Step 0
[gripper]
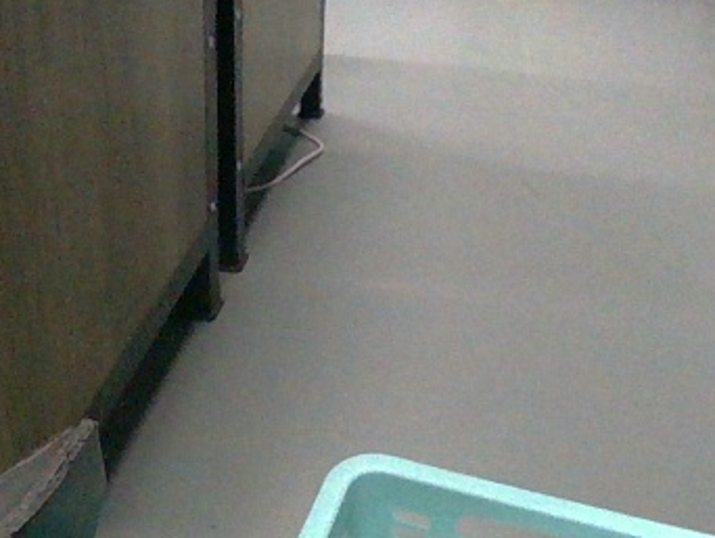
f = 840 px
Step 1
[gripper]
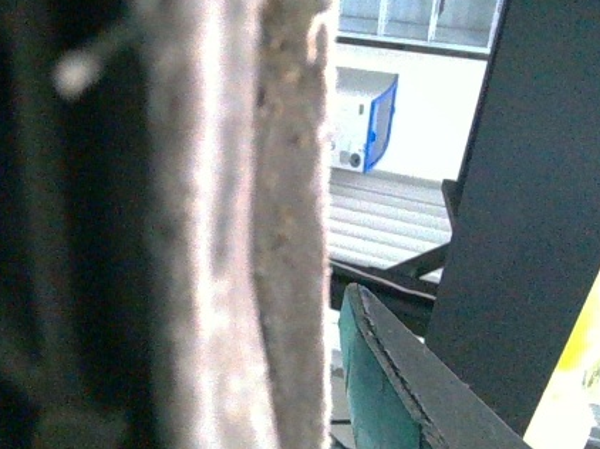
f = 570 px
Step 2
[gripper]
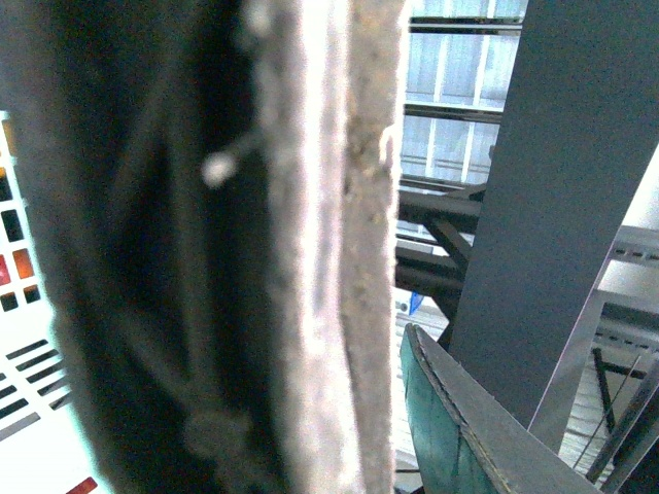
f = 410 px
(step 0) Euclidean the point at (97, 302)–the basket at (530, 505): 0.400 m.
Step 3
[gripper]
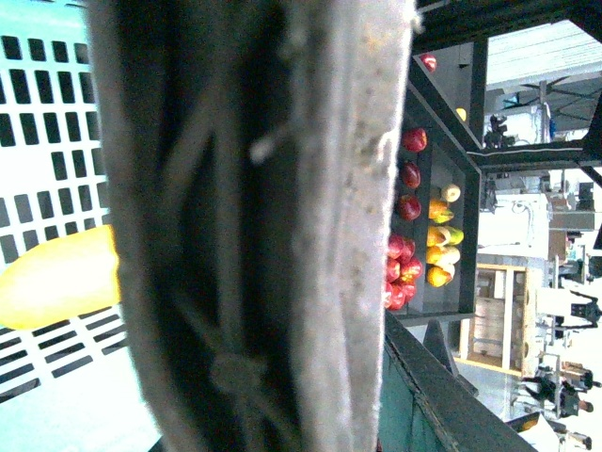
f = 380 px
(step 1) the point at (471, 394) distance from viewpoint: 0.075 m.
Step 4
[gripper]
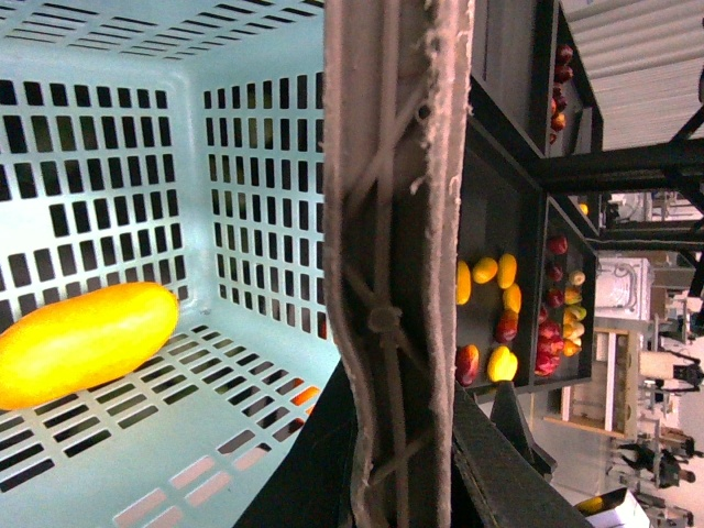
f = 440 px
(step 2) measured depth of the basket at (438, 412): 0.077 m.
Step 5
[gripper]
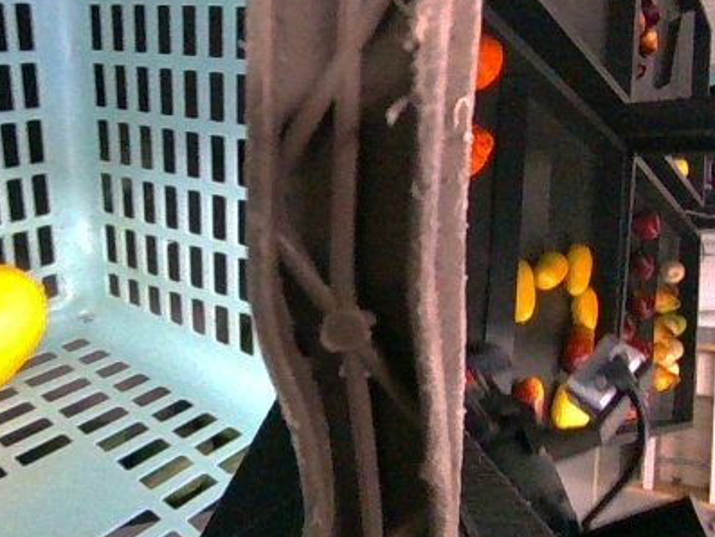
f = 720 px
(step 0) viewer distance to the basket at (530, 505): 0.561 m.
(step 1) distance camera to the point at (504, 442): 0.070 m.
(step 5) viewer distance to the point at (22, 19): 0.315 m.
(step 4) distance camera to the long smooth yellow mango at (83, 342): 0.260 m.
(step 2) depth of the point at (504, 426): 0.067 m.
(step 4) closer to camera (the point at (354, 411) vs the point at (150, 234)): The point at (354, 411).
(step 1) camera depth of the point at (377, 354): 0.085 m.
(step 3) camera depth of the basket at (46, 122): 0.259 m.
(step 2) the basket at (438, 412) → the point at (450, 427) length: 0.005 m.
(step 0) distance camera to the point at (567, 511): 0.561 m.
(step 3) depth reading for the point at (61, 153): 0.269 m.
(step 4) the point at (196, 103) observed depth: 0.326 m.
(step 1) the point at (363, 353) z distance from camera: 0.091 m.
